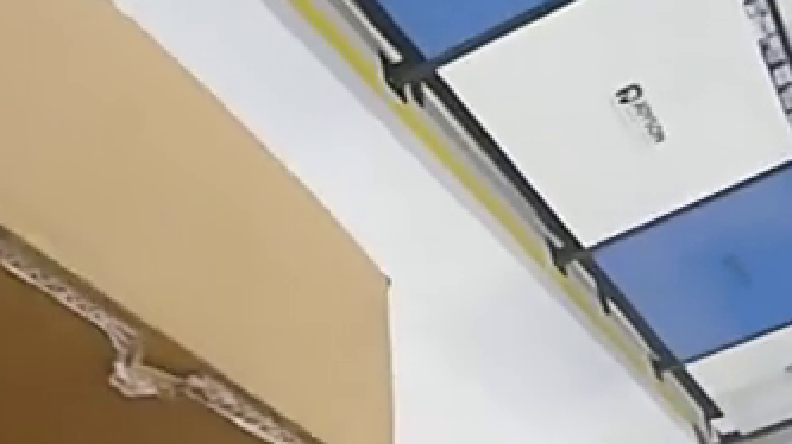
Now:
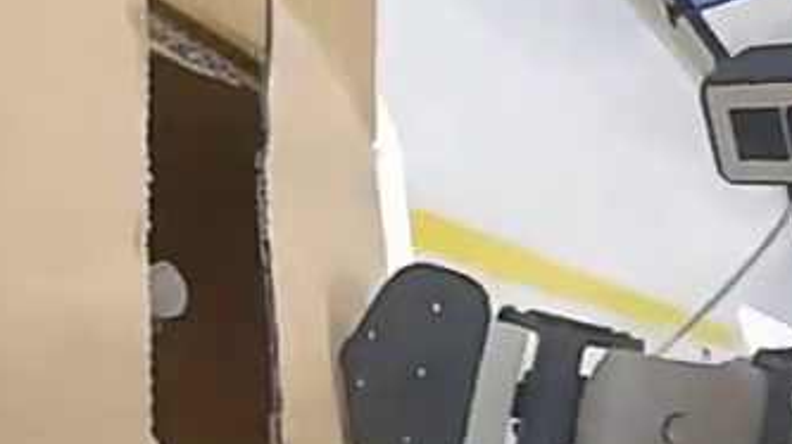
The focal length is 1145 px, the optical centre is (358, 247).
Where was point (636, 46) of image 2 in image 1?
[626, 400]
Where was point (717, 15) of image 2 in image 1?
[701, 368]
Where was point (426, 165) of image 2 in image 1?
out of view
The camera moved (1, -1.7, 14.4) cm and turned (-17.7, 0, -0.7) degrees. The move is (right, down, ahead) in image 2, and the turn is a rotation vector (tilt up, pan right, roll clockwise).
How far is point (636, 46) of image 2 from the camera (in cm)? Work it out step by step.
In image 1: (626, 400)
Lens distortion: small
Without the rotation = (626, 400) rotated by (17.7, 0, 0.7) degrees = (628, 47)
Shift in x = 628 - 636 = -8 px, too small to triangulate
Depth ≈ 470.6 cm
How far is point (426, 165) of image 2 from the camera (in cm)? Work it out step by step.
In image 1: out of view, so can't triangulate
Depth ≈ 256.5 cm
